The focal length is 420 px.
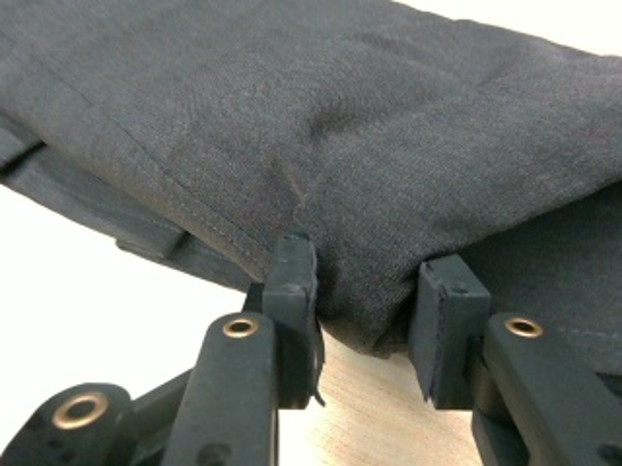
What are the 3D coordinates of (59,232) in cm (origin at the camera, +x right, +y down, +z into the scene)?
(-10.5, 0.0, 17.8)

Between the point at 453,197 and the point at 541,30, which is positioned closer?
the point at 453,197

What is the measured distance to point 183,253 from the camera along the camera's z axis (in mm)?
149

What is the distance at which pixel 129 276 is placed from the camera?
16.2 cm

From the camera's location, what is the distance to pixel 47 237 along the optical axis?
178mm

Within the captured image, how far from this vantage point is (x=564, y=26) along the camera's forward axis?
201 millimetres

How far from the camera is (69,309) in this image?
0.159 meters

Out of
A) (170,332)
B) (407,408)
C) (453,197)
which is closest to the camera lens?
(453,197)

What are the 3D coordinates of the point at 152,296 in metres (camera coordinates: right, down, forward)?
(-0.057, 0.023, 0.153)

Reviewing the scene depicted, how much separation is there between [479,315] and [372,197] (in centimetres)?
3.5

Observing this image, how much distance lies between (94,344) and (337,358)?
0.284ft

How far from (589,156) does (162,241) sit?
132 mm

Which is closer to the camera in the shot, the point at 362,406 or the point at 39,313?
the point at 362,406

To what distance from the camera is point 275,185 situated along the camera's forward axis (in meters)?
0.111

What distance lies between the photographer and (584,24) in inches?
7.86

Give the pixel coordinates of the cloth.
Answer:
(397,146)

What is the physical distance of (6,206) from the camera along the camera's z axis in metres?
0.190
